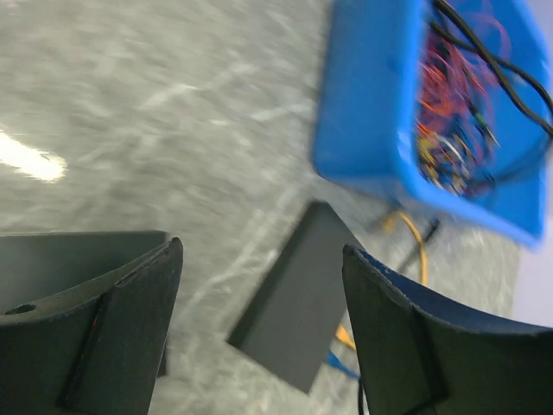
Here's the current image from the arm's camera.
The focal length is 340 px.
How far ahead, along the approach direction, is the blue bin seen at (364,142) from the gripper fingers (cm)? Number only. 14.0
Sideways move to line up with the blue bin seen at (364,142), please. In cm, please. right by 7.7
